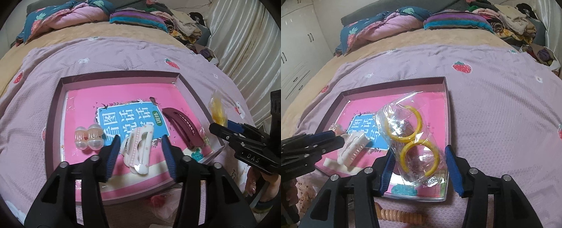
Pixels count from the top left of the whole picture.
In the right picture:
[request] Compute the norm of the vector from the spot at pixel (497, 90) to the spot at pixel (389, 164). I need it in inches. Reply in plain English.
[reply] Roughly 10.5 inches in a straight line.
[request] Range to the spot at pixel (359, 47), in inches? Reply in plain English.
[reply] 39.8 inches from the camera.
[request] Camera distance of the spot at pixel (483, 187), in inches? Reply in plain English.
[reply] Around 2.1 inches.
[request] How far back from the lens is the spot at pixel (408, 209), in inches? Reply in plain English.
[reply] The depth is 4.9 inches.
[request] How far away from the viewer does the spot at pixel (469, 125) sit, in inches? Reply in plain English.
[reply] 7.6 inches or so.
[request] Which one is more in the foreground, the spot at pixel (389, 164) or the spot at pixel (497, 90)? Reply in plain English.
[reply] The spot at pixel (389, 164).
